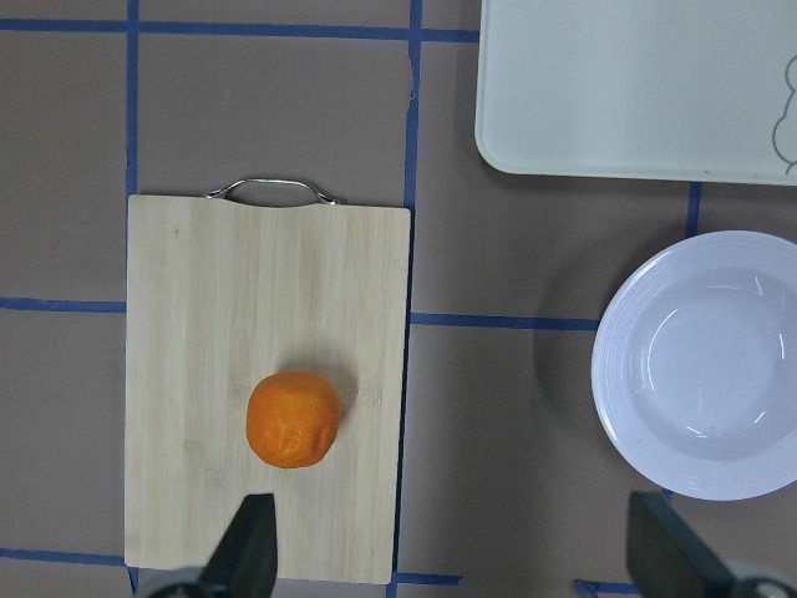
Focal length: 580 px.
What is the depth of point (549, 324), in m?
0.501
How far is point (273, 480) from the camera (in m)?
0.505
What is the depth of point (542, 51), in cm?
47.5
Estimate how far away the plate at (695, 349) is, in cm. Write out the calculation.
Physical size ≈ 21.4 cm
Edge pixels: (694, 238), (694, 496)
Size in pixels = 496 - 238 = 258 px
Depth = focal length * physical size / size in pixels = 580 * 21.4 / 258 = 48.1 cm
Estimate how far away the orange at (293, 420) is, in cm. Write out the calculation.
Physical size ≈ 7.4 cm
Edge pixels: (293, 371), (293, 467)
Size in pixels = 467 - 371 = 96 px
Depth = focal length * physical size / size in pixels = 580 * 7.4 / 96 = 44.7 cm
